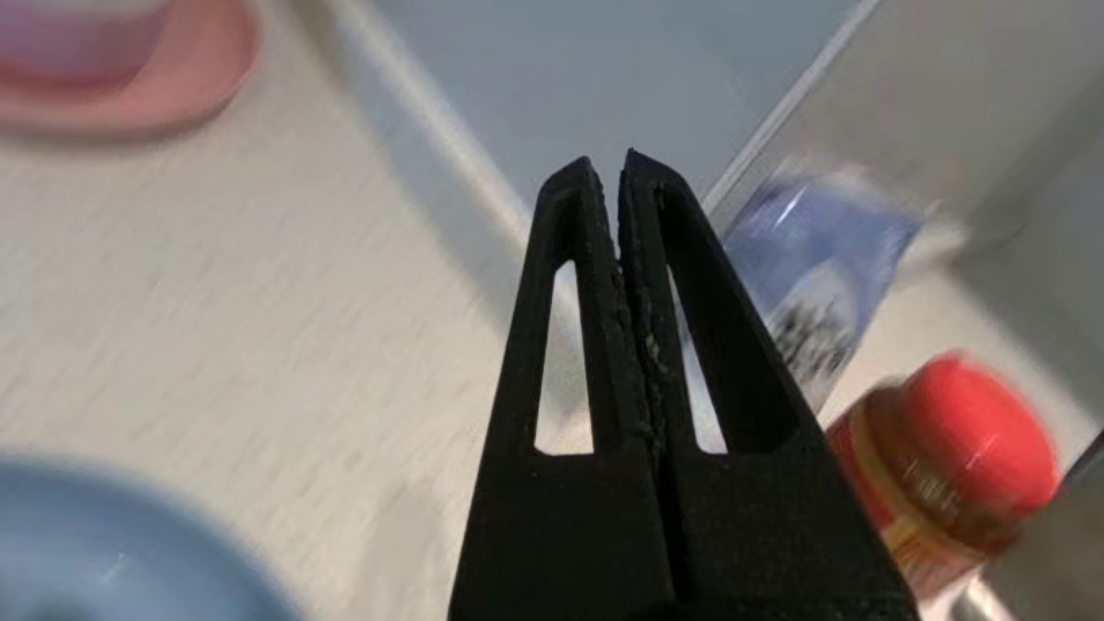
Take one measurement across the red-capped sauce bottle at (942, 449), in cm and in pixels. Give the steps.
Actual size: about 7.9 cm
Edge pixels: (902, 379), (1002, 552)
Size in pixels = sqrt((1002 - 902)^2 + (552 - 379)^2) = 200 px
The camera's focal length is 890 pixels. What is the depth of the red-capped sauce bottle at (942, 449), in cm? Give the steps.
Depth = focal length * actual size / size in pixels = 890 * 7.9 / 200 = 35.2 cm
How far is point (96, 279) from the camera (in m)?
0.369
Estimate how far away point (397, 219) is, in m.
0.483
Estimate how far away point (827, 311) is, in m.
0.410
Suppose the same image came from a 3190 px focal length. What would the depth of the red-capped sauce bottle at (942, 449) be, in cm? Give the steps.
Depth = focal length * actual size / size in pixels = 3190 * 7.9 / 200 = 126.0 cm
